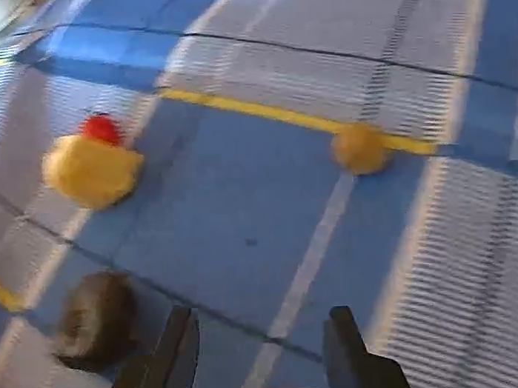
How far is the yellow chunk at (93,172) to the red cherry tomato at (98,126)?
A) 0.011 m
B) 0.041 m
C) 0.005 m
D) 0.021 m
B) 0.041 m

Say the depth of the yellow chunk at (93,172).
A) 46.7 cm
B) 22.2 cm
B) 22.2 cm

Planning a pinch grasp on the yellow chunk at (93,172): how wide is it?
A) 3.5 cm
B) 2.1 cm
A) 3.5 cm

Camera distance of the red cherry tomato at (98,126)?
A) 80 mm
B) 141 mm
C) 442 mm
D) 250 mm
D) 250 mm

